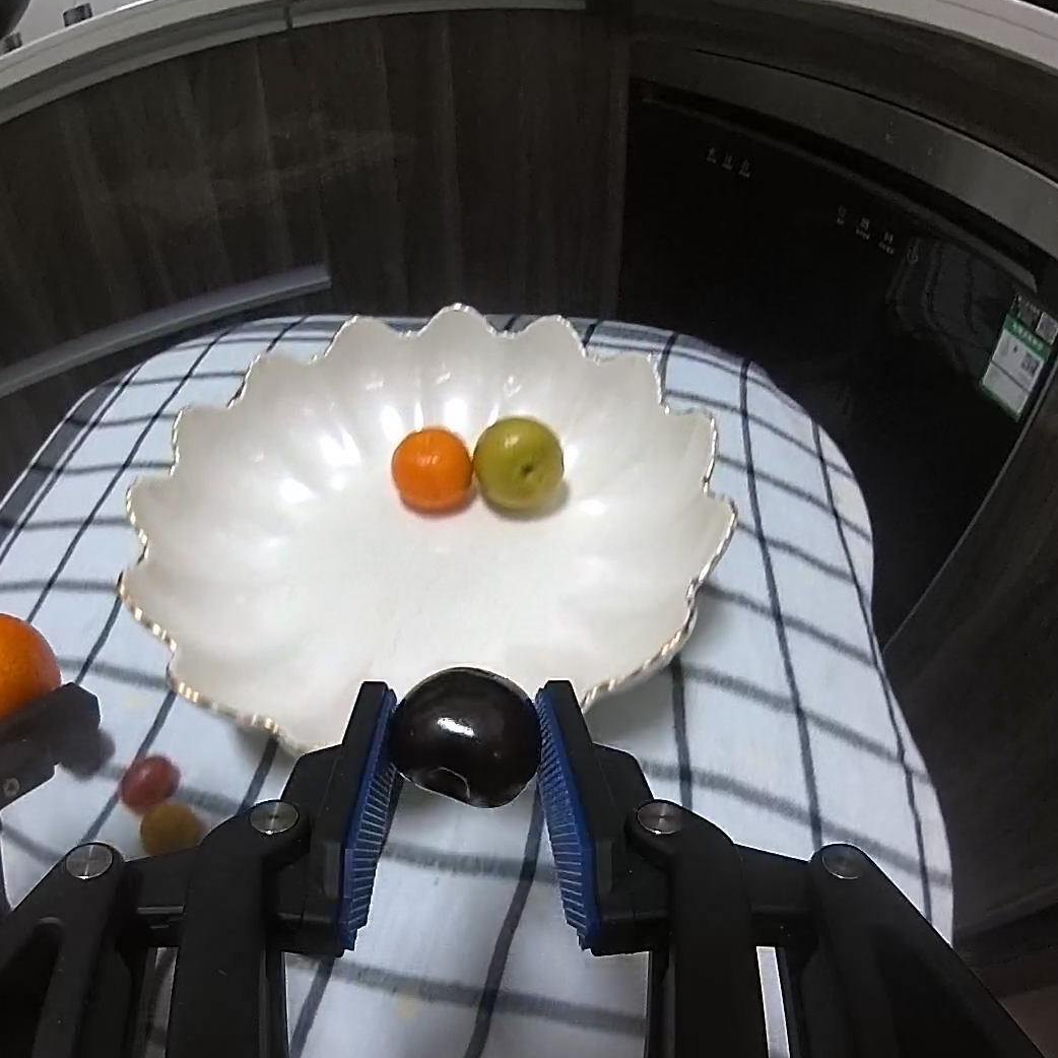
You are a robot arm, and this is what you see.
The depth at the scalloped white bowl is 0.278 metres.
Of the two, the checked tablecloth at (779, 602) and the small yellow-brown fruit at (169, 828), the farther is the checked tablecloth.
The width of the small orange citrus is 0.043 metres.
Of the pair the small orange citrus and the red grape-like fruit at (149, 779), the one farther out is the small orange citrus.
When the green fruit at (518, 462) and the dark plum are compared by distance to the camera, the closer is the dark plum.
